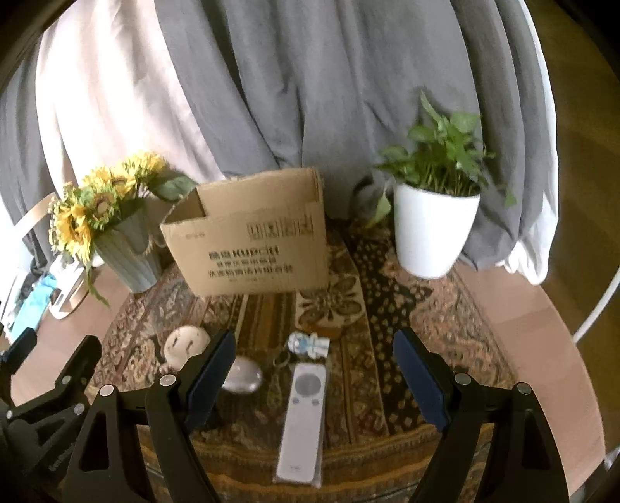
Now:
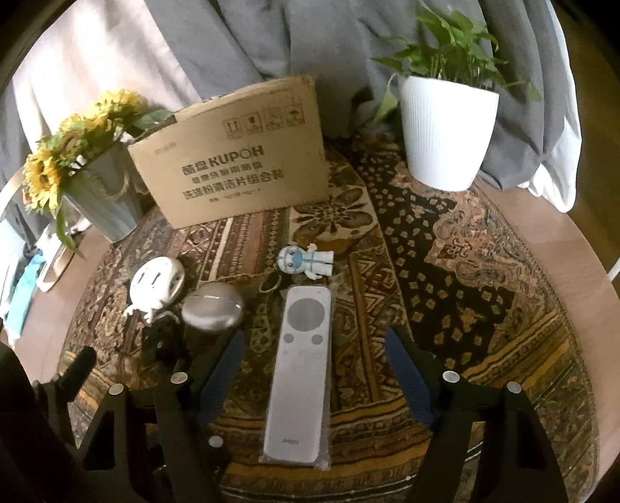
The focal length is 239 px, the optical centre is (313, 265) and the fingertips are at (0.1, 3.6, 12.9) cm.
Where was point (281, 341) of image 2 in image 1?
[290, 402]
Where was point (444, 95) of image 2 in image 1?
[431, 205]
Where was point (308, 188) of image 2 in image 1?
[312, 280]
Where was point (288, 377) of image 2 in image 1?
[295, 427]
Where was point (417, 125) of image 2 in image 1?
[406, 226]
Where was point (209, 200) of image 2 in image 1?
[229, 280]
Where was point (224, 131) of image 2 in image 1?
[247, 232]
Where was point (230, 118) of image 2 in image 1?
[253, 223]
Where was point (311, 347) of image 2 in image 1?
[311, 408]
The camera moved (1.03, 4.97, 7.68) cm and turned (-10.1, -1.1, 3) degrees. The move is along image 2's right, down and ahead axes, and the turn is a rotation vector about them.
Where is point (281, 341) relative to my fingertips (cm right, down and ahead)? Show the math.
Same point in image 1: (290, 402)
Lens distortion: too large to triangulate
Estimated depth ≈ 17.1 cm
Right of the camera ≈ -2.4 cm
Down from the camera ≈ 5.7 cm
Offset = (right, down, depth) - fingertips = (-2.4, 5.7, 17.1) - (0.1, 3.6, 12.9) = (-2.5, 2.1, 4.2) cm
Would the fingertips close on that exact spot? no
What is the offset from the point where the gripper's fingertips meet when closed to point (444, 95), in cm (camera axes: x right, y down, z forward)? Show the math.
Same point in image 1: (431, 205)
Lens distortion: too large to triangulate
Estimated depth ≈ 17.6 cm
Right of the camera ≈ 13.9 cm
Down from the camera ≈ -18.0 cm
Offset = (right, down, depth) - fingertips = (13.9, -18.0, 17.6) - (0.1, 3.6, 12.9) = (13.8, -21.6, 4.7) cm
Would the fingertips close on that exact spot? no
